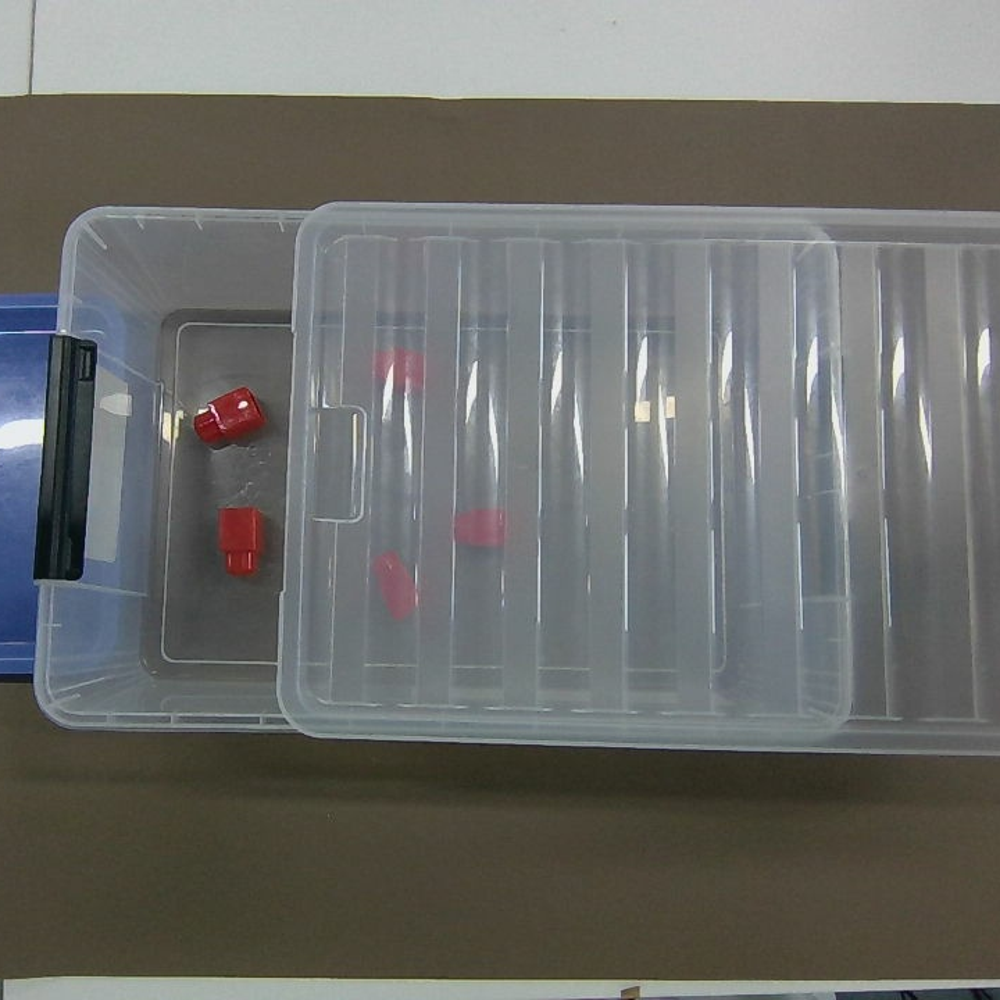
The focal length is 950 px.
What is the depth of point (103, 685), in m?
0.818
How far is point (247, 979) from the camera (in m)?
0.813
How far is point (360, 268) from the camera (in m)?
0.697
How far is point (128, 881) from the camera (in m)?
0.818
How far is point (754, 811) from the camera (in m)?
0.828
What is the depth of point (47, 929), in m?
0.812
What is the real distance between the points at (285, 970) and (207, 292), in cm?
60.3
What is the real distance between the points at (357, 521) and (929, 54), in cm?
72.4
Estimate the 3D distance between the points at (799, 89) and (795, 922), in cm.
75.9
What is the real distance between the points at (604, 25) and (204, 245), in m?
0.436
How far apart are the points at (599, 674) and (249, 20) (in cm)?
69.6
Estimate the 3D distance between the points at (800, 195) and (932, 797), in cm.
55.3
